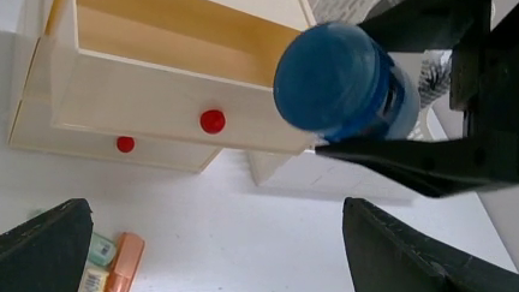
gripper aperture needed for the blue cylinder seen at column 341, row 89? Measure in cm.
8 cm.

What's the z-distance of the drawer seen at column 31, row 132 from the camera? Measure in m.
0.46 m.

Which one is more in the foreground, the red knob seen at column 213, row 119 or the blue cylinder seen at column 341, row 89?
The blue cylinder.

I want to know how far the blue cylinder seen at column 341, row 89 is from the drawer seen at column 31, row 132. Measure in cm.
33 cm.

